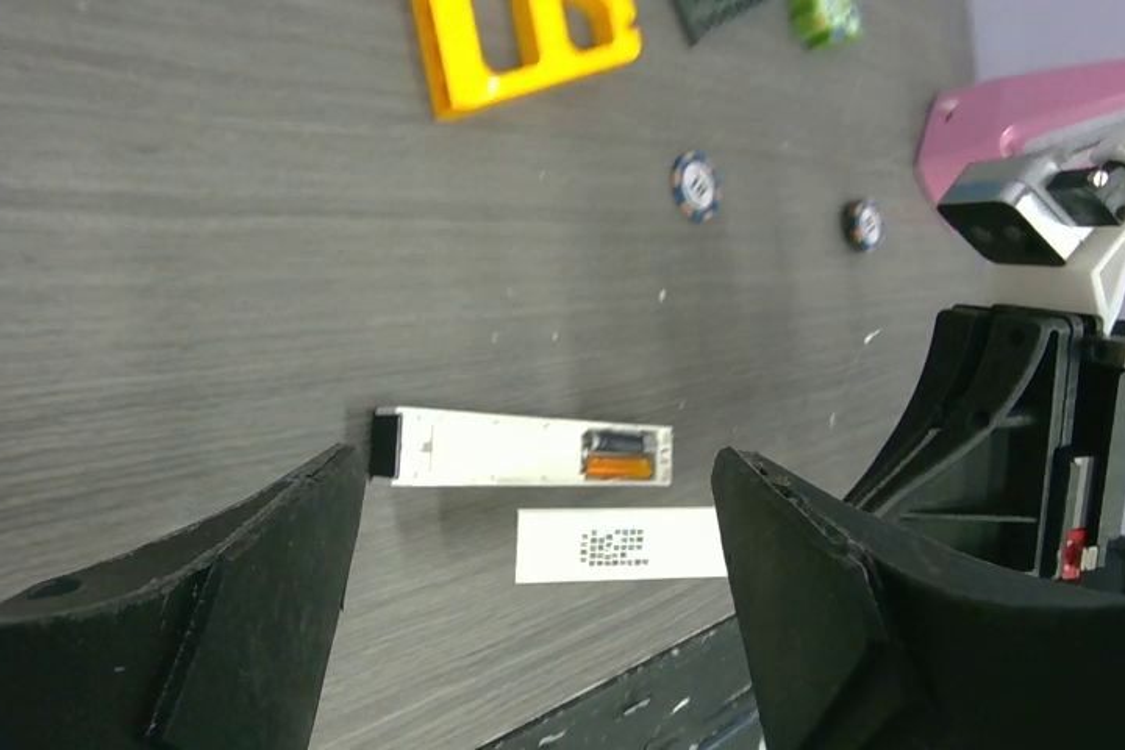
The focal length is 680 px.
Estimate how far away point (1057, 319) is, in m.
0.248
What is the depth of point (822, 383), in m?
0.475
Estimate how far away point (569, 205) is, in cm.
33.8
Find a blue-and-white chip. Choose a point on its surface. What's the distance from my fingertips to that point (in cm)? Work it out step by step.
Where the fingertips would meet: at (548, 459), depth ≈ 14.9 cm
Blue-and-white chip: at (697, 186), depth ≈ 39.6 cm
Ahead = object depth - fingertip depth = 39.6 - 14.9 = 24.7 cm
Right of the fingertips ≈ 8.3 cm
Down from the fingertips ≈ -13.0 cm
Total distance = √(ahead² + right² + down²) = √(24.7² + 8.3² + (-13.0)²) = 29.1 cm
